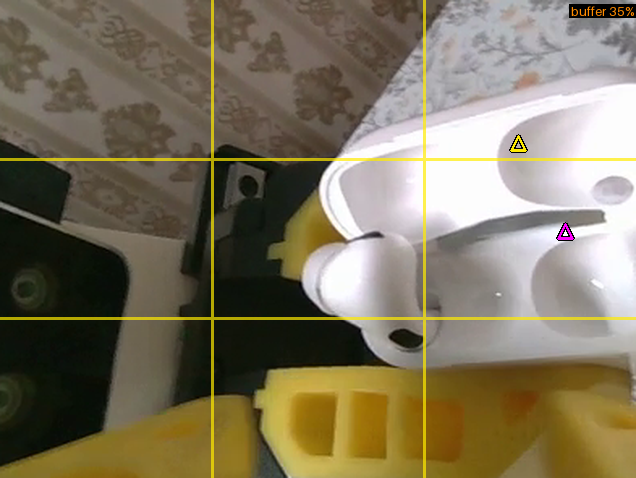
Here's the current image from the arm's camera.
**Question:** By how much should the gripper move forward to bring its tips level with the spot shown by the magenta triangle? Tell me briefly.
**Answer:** Roughly 2 cm.

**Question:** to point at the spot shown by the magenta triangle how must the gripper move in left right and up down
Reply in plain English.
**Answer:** 3 cm to the right and 2 cm up, then it's aligned.

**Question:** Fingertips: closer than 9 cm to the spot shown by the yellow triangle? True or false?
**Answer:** True

